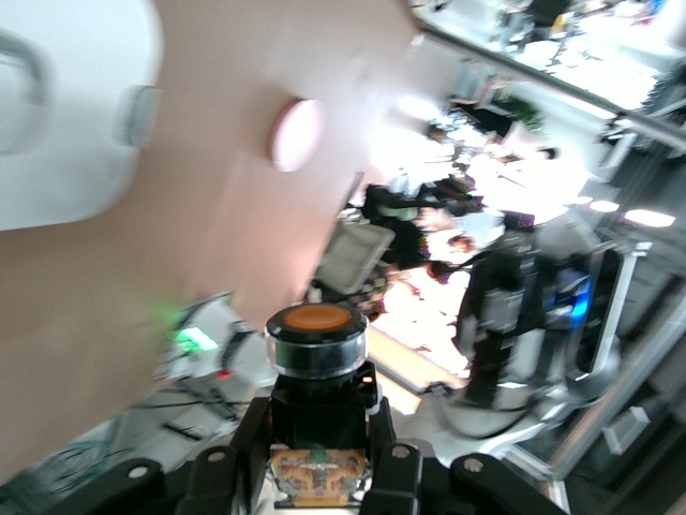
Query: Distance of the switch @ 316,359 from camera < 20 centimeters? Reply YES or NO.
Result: YES
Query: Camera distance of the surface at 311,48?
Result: ~89.9 centimeters
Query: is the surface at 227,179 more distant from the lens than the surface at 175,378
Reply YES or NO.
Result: NO
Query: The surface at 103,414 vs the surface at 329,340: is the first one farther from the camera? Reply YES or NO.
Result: YES
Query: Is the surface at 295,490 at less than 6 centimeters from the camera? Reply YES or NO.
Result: NO
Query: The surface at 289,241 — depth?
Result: ~135.1 centimeters
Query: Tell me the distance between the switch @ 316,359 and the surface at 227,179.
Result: ~80.8 centimeters
